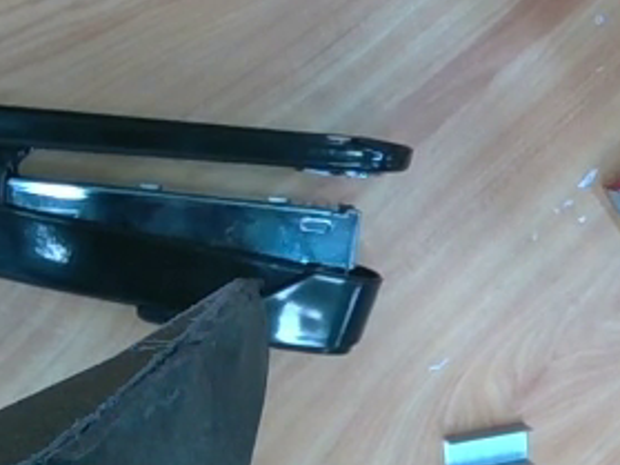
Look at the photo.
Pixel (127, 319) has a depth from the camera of 297 millimeters.
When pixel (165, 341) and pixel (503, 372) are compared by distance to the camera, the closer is pixel (165, 341).
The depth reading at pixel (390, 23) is 300 millimeters.
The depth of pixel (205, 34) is 292 millimeters.
